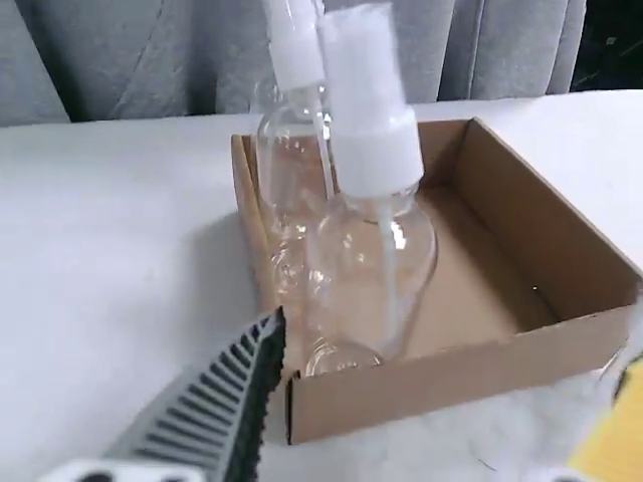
nearer to lens (the spot at [390, 423] / the spot at [8, 294]):
the spot at [390, 423]
